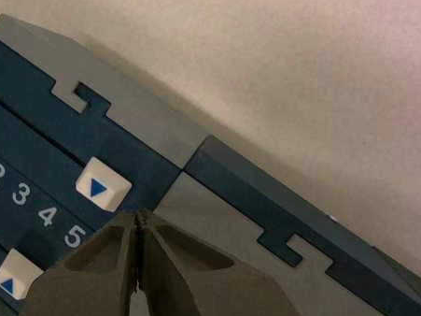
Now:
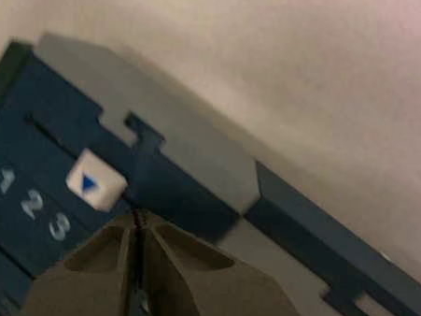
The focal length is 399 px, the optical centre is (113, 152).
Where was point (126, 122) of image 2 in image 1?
[75, 91]
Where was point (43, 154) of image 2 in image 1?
[4, 127]
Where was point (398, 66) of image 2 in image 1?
[335, 42]
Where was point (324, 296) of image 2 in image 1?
[261, 241]
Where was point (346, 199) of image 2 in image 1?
[298, 169]
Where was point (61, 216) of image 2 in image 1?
[22, 184]
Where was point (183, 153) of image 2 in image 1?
[128, 117]
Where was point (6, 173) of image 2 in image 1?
out of view
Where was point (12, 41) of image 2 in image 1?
out of view
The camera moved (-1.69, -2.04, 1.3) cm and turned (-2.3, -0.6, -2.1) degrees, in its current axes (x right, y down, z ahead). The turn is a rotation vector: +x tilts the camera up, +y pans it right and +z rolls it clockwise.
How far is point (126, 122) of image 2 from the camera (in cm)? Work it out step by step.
In image 1: (75, 91)
Lens distortion: small
Corrected for the turn = (75, 91) rotated by (2.3, 0.6, 2.1) degrees = (82, 73)
Parallax in y = 73 − 122 = -49 px
Pixels from centre = 73 − 152 = -79 px
Depth = (focal length × move down − pixels from centre × move ahead) ÷ parallax = (399 × (-2.04) − (-79) × 1.3) ÷ (-49) = (-813.96 − (-102.7)) ÷ (-49) = -711.26 ÷ (-49) = 14.5 cm
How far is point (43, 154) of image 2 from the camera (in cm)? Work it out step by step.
In image 1: (4, 127)
Lens distortion: small
Corrected for the turn = (4, 127) rotated by (2.3, 0.6, 2.1) degrees = (9, 107)
Parallax in y = 107 − 154 = -47 px
Pixels from centre = 107 − 152 = -45 px
Depth = (focal length × move down − pixels from centre × move ahead) ÷ parallax = (399 × (-2.04) − (-45) × 1.3) ÷ (-47) = (-813.96 − (-58.5)) ÷ (-47) = -755.46 ÷ (-47) = 16.1 cm
